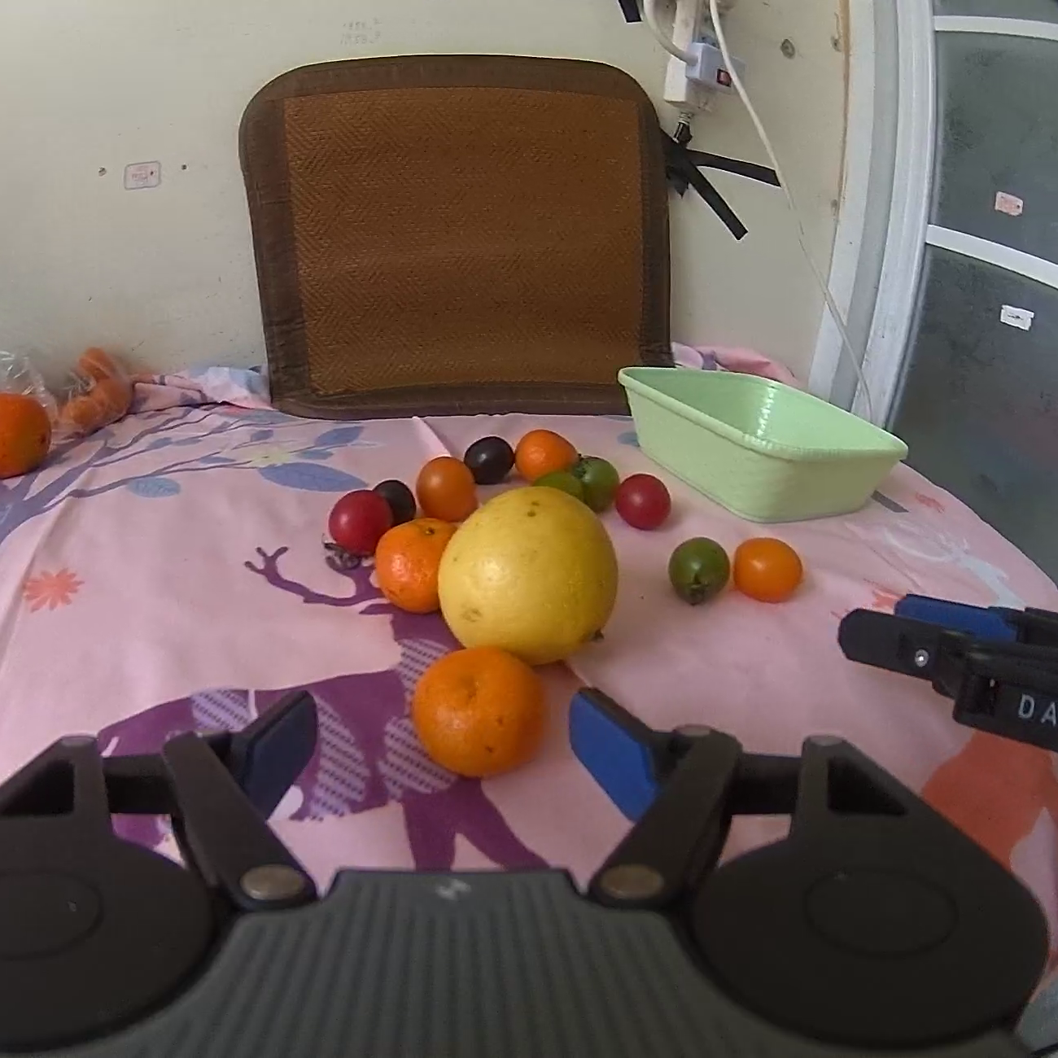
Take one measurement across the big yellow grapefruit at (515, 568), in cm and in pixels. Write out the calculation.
Physical size ≈ 5.8 cm
Opposite edges: (445, 550), (615, 596)
Size in pixels = sqrt((615 - 445)^2 + (596 - 550)^2) = 176 px
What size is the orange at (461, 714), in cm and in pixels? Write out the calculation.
Physical size ≈ 3.9 cm
Opposite edges: (413, 722), (544, 702)
Size in pixels = sqrt((544 - 413)^2 + (722 - 702)^2) = 133 px
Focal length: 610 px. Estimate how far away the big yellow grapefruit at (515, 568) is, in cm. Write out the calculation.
Distance from the camera = focal length * physical size / size in pixels = 610 * 5.8 / 176 = 20.1 cm
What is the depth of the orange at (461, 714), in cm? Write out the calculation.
Distance from the camera = focal length * physical size / size in pixels = 610 * 3.9 / 133 = 17.9 cm
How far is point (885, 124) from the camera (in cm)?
43.0
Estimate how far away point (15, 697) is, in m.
0.182
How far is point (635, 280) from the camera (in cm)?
52.5
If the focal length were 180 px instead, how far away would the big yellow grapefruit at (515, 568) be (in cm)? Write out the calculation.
Distance from the camera = focal length * physical size / size in pixels = 180 * 5.8 / 176 = 5.9 cm
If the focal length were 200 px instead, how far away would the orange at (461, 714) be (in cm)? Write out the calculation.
Distance from the camera = focal length * physical size / size in pixels = 200 * 3.9 / 133 = 5.9 cm
